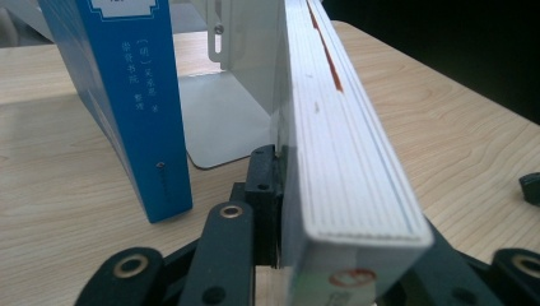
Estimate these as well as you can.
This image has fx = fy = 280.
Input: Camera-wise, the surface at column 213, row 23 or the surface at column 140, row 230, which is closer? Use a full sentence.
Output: Looking at the surface at column 213, row 23 and the surface at column 140, row 230, the camera sits closer to the surface at column 140, row 230.
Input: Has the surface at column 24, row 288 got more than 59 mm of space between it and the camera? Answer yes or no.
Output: yes
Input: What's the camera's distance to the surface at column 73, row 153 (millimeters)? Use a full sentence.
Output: The photo places the surface at column 73, row 153 at a depth of 202 mm.
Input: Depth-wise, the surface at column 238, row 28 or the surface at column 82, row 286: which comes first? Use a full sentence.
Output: Of the surface at column 238, row 28 and the surface at column 82, row 286, nearest the camera position is the surface at column 82, row 286.
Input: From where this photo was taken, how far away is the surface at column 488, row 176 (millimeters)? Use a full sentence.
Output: The surface at column 488, row 176 has a depth from the camera of 242 mm.
